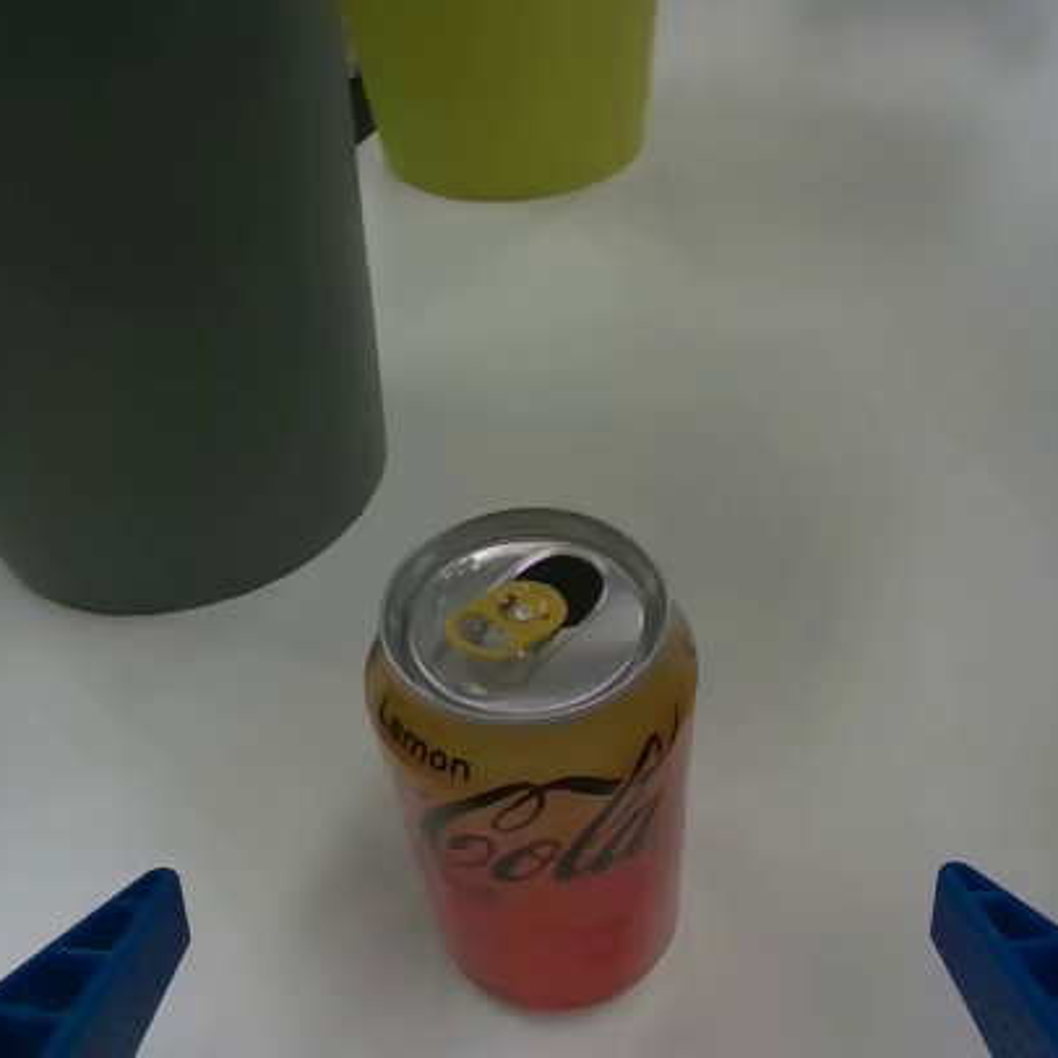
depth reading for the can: 7 inches
